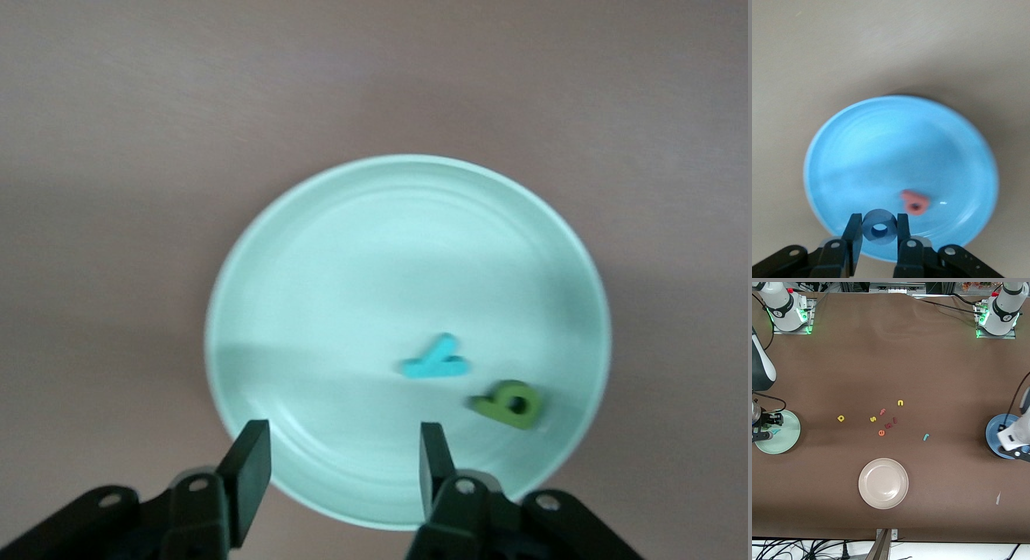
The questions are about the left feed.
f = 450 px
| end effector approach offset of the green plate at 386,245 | 3.0 inches |
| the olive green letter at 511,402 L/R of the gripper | right |
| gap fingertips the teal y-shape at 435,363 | 3.5 inches |
